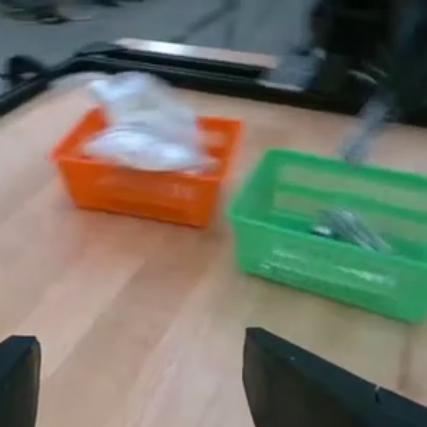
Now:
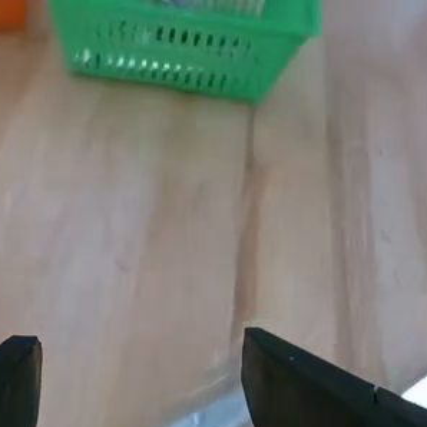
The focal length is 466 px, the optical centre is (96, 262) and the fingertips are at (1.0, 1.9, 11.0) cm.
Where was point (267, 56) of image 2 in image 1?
[425, 289]
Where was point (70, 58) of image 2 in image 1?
[243, 260]
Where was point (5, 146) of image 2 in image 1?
[177, 320]
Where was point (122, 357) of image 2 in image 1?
out of view
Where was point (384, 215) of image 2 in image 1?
out of view
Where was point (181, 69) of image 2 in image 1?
[340, 285]
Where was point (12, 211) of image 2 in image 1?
[174, 379]
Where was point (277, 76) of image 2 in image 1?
out of view
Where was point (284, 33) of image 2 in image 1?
out of view
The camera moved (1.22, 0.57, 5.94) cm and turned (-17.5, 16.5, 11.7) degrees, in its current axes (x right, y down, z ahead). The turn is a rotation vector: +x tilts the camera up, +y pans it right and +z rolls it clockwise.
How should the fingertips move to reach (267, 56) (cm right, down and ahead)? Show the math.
Match in image 1: (425, 289)
Lens distortion: small
With the camera's turn undone = (425, 289) rotated by (17.5, -16.5, -11.7) degrees = (249, 102)
Shift in y = 102 - 56 = 46 px
Pixels from centre = 102 - 262 = -160 px
Depth = (focal length * move down - pixels from centre * move ahead) / shift = (466 * 0.57 - (-160) * 5.94) / 46 = (265.62 - (-950.4)) / 46 = 1216.02 / 46 = 26.4 cm
Right of the camera = (x - centre x) * depth / focal length = (267 - 96) * 26.4 / 466 = 9.7 cm
Down from the camera = (y - centre y) * depth / focal length = (56 - 262) * 26.4 / 466 = -11.7 cm
From the fingertips = (right, down, depth) - fingertips = (9.7, -11.7, 26.4) - (1.0, 1.9, 11.0) = (8.7, -13.6, 15.4) cm
Between the fingers? no
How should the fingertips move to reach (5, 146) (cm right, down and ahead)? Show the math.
Match in image 1: (177, 320)
Lens distortion: small
With the camera's turn undone = (177, 320) rotated by (17.5, -16.5, -11.7) degrees = (37, 173)
Shift in x = 37 - 5 = 32 px
Pixels from centre = 37 - 96 = -59 px
Depth = (focal length * move right - pixels from centre * move ahead) / shift = (466 * 1.22 - (-59) * 5.94) / 32 = (568.52 - (-350.46)) / 32 = 918.98 / 32 = 28.7 cm
Right of the camera = (x - centre x) * depth / focal length = (5 - 96) * 28.7 / 466 = -5.6 cm
Down from the camera = (y - centre y) * depth / focal length = (146 - 262) * 28.7 / 466 = -7.1 cm
From the fingertips = (right, down, depth) - fingertips = (-5.6, -7.1, 28.7) - (1.0, 1.9, 11.0) = (-6.6, -9.0, 17.7) cm
Between the fingers? no
